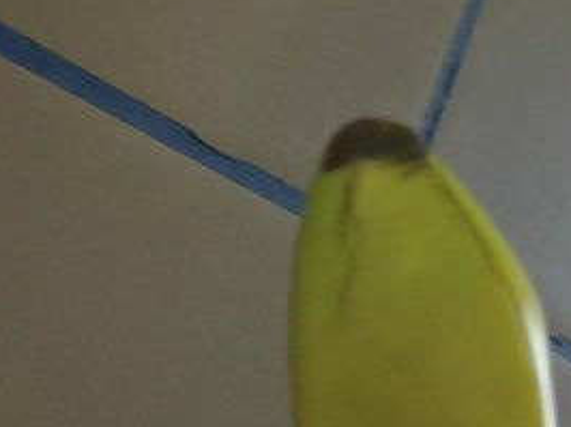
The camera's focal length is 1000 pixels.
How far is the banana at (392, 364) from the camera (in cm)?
13.7
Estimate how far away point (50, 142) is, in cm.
35.1
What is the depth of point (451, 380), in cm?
12.7
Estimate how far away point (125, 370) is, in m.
0.374
